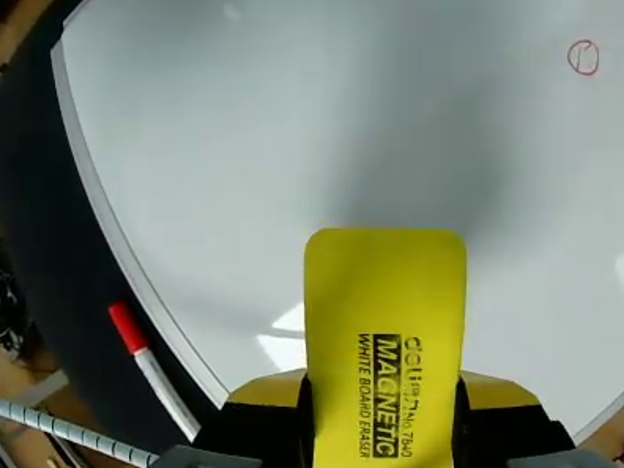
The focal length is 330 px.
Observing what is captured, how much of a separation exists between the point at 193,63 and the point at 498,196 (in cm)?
21.4

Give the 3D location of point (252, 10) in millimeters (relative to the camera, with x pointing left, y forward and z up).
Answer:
(48, 185, 148)

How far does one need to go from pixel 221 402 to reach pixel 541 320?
8.81 inches

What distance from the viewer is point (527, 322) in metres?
0.172

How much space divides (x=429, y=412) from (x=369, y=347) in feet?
0.089

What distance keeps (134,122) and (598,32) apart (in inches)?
13.76

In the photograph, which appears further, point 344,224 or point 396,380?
point 344,224

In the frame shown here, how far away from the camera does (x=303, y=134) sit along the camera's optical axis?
0.185m

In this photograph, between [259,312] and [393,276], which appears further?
[259,312]

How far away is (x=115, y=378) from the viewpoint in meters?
0.222

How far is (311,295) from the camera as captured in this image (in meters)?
0.091

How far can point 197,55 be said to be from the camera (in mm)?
193

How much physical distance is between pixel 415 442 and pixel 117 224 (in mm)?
223

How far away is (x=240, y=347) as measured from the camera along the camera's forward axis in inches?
7.90

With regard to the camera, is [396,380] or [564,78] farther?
[564,78]

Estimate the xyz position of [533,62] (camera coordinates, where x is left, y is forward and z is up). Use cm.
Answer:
(-13.7, 15.8, 11.4)

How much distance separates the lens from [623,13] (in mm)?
135

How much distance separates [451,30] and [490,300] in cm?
17.1

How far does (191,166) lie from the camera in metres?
0.197

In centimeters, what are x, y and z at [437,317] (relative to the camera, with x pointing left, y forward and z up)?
(-3.4, 8.4, -2.3)

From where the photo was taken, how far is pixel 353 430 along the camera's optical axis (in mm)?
86
